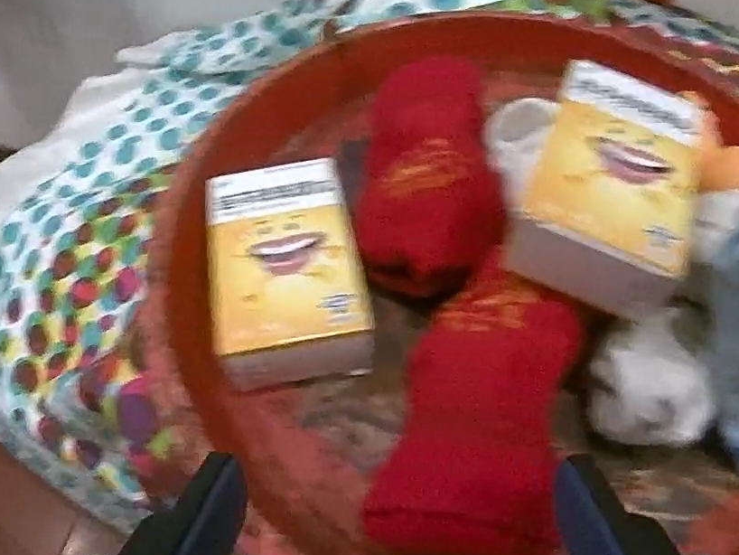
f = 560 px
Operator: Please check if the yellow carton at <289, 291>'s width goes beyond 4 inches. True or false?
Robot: False
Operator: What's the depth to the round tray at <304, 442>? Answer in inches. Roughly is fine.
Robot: 7 inches
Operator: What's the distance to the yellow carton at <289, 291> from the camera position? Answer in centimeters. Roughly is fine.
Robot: 19 centimeters
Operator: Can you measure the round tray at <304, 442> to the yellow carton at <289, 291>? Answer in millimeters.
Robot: 53 millimeters
